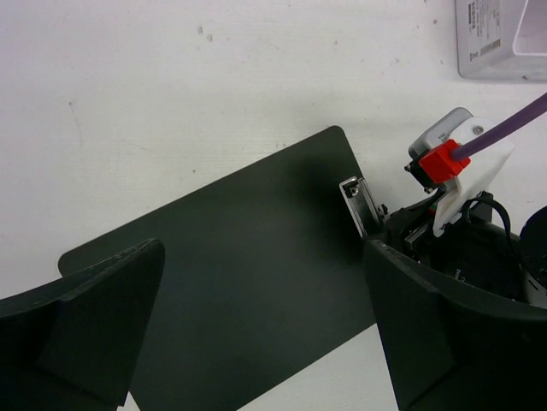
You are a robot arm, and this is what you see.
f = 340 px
* **fingertip plane to the white bin at (504, 38):** 10.2 in
* **left or right the white bin at (504, 38):** right
